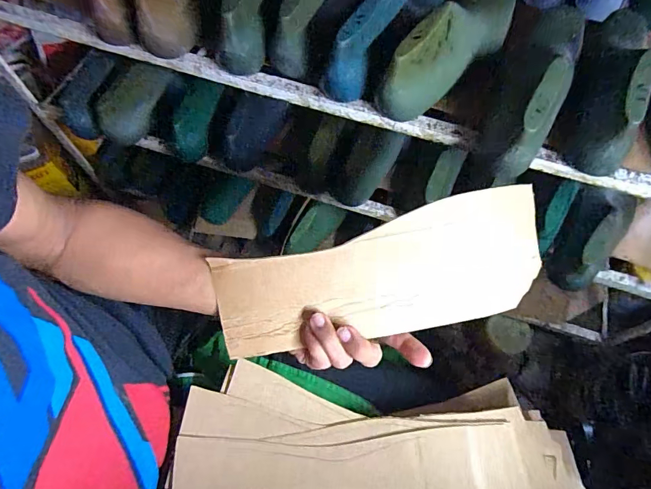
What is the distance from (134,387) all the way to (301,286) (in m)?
0.172

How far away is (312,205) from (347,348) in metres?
0.516

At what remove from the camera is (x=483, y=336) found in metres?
0.874

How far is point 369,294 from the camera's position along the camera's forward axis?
0.367 metres

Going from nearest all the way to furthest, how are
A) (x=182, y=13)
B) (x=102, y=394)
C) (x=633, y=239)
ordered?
1. (x=102, y=394)
2. (x=182, y=13)
3. (x=633, y=239)

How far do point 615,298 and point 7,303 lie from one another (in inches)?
41.81

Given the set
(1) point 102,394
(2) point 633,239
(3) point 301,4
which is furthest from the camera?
(2) point 633,239

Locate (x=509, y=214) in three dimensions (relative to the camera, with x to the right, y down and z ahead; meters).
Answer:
(0.176, -0.028, 0.384)

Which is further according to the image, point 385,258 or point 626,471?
point 626,471

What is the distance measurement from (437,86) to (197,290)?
1.170ft

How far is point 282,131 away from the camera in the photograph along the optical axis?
0.680 metres

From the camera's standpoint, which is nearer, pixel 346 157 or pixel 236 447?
pixel 236 447

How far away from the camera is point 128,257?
0.376m

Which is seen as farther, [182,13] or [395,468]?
[182,13]

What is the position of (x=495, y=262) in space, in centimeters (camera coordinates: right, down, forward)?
(16.2, 1.8, 38.2)

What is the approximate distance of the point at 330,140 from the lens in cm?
68.0

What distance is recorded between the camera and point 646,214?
675 millimetres

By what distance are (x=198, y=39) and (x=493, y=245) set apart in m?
0.458

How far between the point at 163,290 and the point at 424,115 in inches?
14.27

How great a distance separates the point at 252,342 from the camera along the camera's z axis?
1.232 ft

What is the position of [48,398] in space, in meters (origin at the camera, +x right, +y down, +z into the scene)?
(-0.184, 0.102, 0.266)

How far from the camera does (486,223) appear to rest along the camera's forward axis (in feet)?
1.245

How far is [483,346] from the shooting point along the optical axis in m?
0.875
